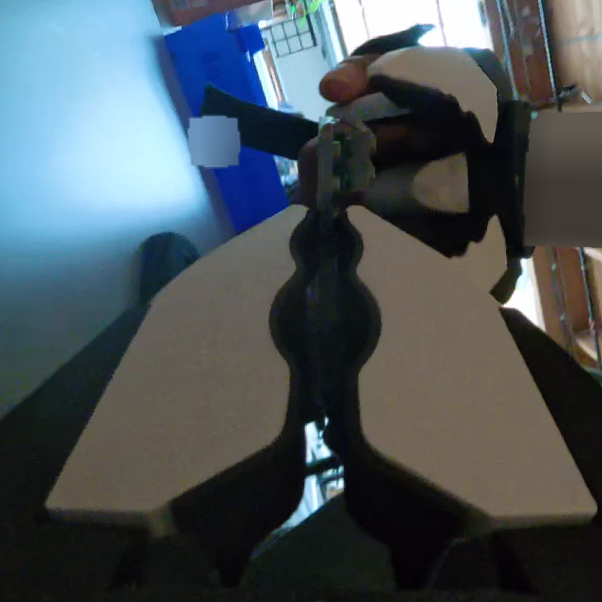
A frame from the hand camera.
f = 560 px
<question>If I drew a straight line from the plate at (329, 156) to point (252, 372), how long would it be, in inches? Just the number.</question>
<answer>2.7</answer>
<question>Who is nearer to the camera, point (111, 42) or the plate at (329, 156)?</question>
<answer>plate at (329, 156)</answer>
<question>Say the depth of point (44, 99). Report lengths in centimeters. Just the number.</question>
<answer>24.9</answer>
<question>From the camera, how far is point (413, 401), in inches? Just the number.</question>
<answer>3.1</answer>
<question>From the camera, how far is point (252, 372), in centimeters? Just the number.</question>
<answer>8.3</answer>
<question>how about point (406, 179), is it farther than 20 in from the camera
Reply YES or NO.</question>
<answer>NO</answer>
